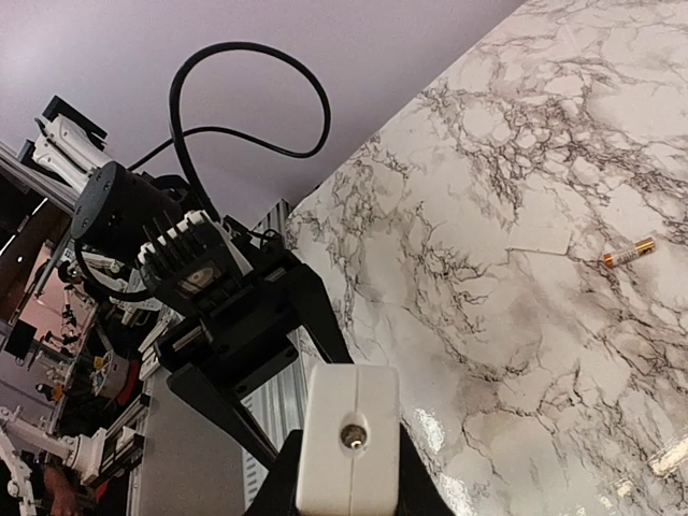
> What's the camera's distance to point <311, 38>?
about 0.577 meters
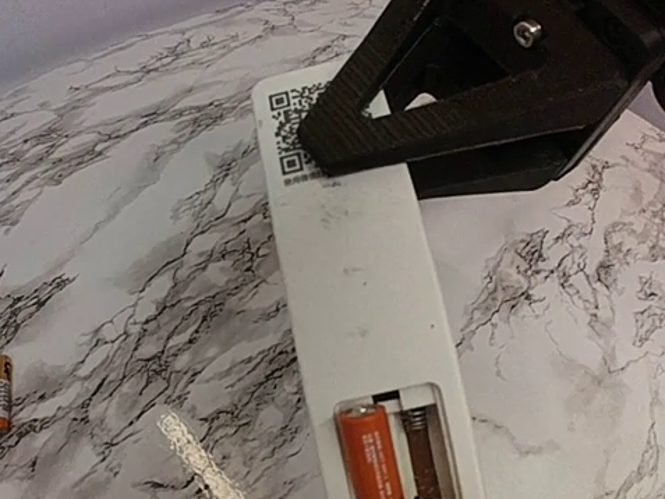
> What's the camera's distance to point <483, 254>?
about 0.283 meters
